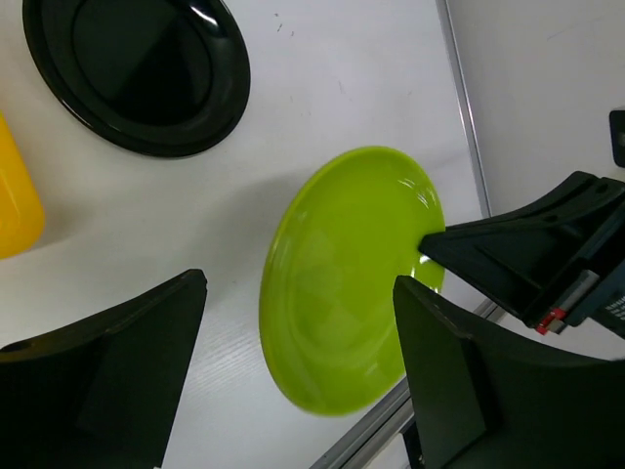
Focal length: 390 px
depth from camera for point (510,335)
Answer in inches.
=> Approximately 3.4 in.
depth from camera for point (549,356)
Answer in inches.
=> Approximately 2.7 in.
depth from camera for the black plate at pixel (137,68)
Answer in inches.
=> Approximately 10.6 in.
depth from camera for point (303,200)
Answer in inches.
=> Approximately 6.9 in.
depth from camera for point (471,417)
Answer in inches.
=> Approximately 2.9 in.
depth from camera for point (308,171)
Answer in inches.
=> Approximately 14.7 in.
